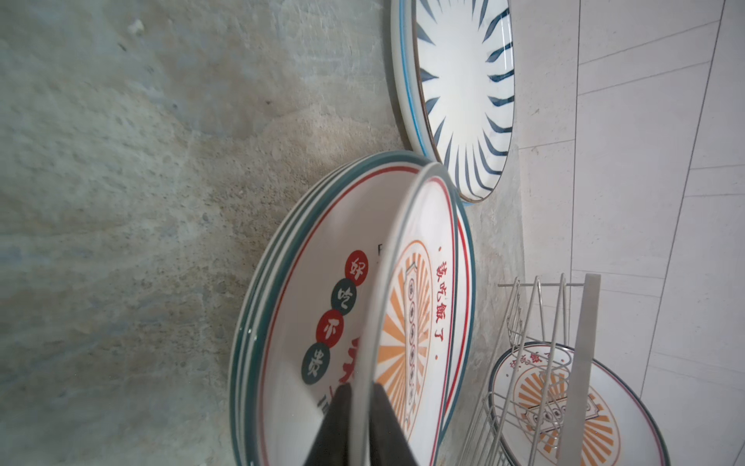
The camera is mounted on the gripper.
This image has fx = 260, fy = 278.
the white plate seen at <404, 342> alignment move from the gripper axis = Right 2.8 cm; down 2.9 cm.
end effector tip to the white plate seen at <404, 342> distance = 6.7 cm.
